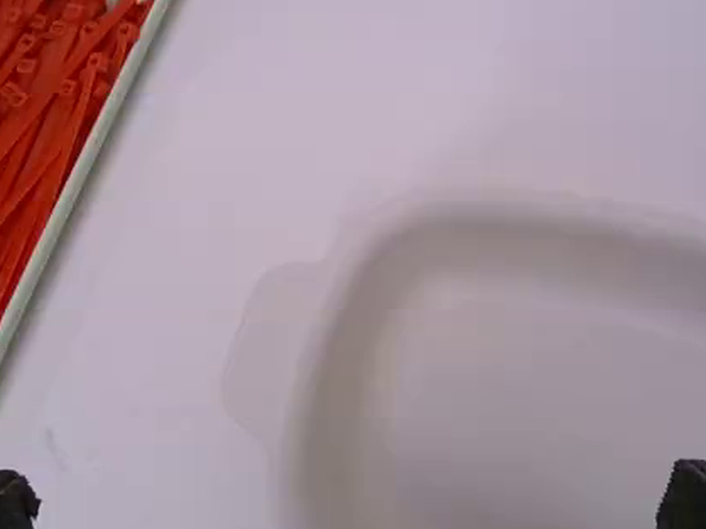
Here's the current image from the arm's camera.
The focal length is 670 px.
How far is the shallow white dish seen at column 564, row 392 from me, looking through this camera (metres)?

0.240 metres

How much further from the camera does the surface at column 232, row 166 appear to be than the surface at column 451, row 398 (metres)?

0.050 metres

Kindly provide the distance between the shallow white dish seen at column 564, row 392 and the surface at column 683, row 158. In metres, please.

0.109 metres

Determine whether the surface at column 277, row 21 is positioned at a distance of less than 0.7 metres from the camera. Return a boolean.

True

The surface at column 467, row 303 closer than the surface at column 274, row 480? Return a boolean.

False

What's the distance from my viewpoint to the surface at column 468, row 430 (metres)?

0.240 metres

